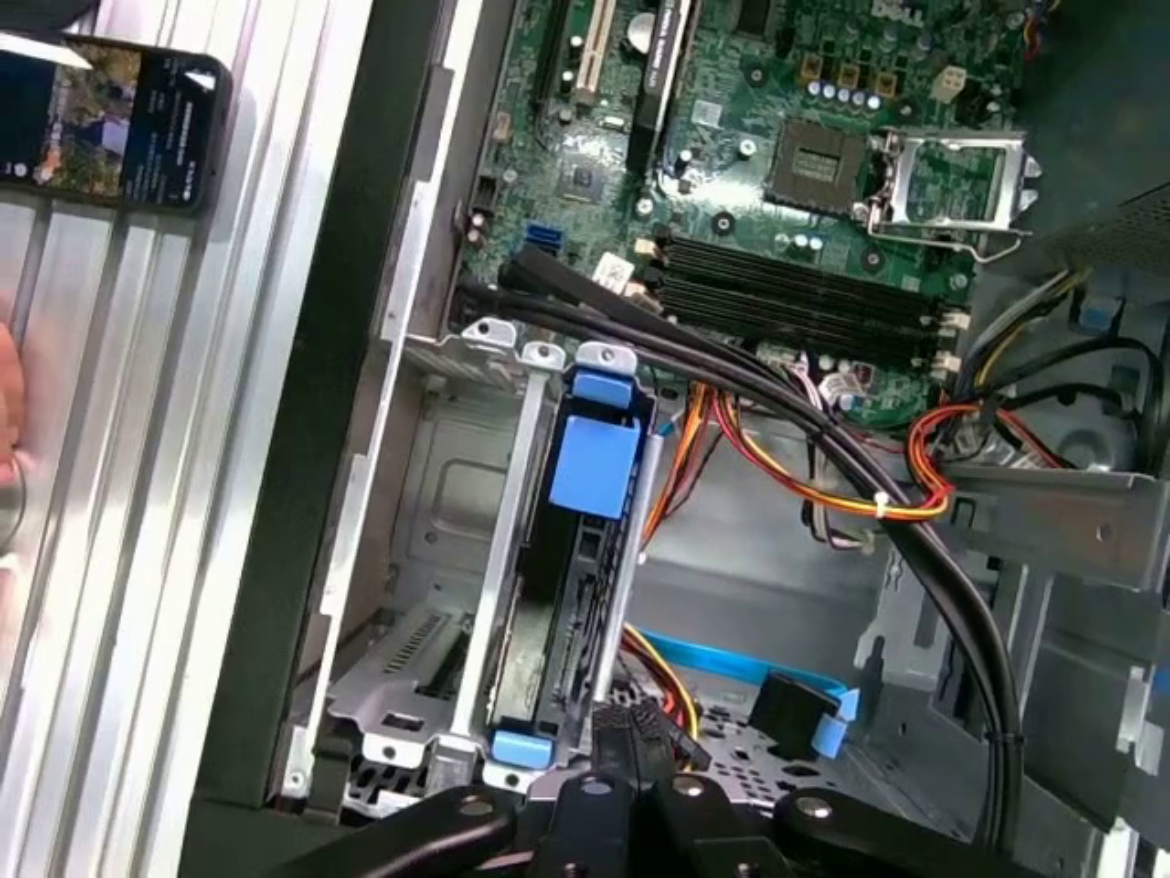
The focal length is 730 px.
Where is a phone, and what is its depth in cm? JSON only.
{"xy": [112, 123], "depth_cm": 34.8}
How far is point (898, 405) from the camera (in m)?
0.35
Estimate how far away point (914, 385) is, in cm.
35.0
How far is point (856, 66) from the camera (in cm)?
34.2
